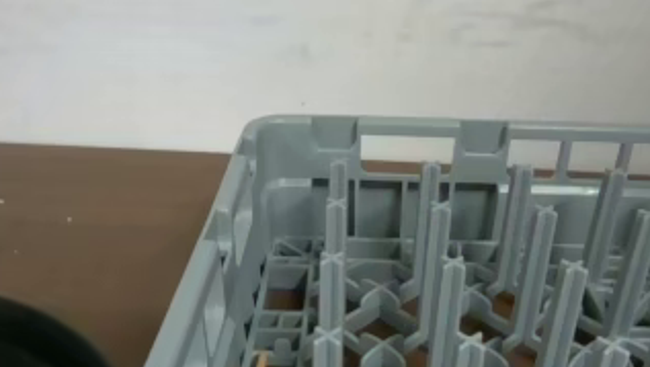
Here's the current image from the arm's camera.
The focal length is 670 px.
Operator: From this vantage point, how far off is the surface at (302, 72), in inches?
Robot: 23.7 in.
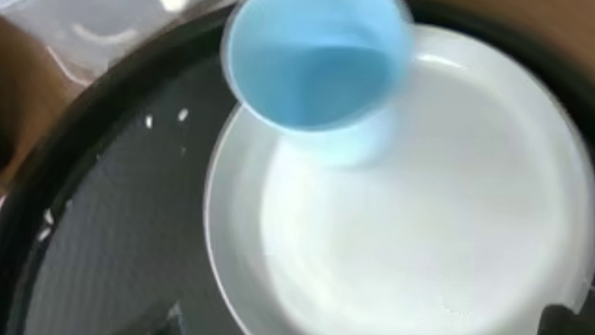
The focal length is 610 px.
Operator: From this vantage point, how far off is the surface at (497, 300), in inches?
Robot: 11.4 in.
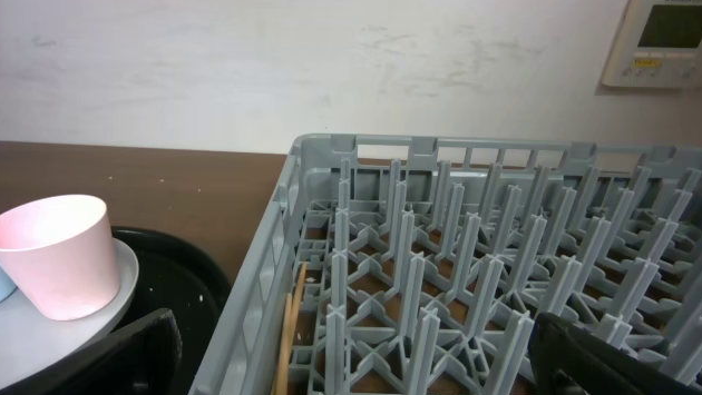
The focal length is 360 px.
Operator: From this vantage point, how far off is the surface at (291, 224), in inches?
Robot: 13.2 in.
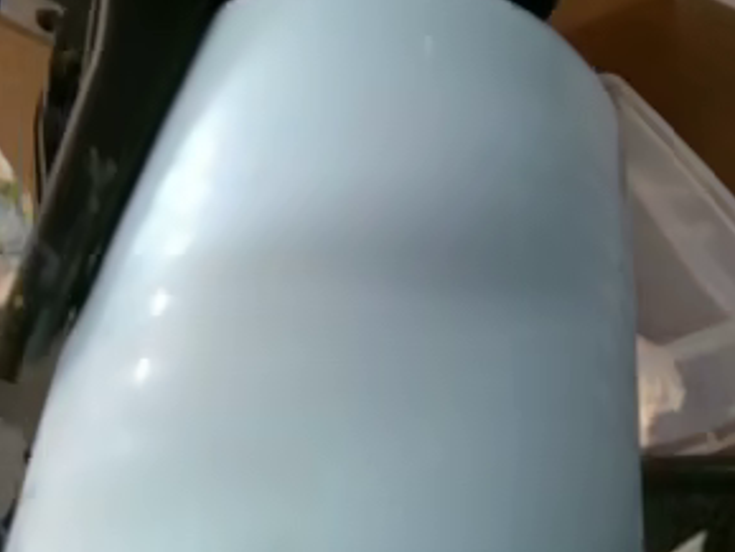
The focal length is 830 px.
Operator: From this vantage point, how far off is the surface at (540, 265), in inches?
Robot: 3.2 in.
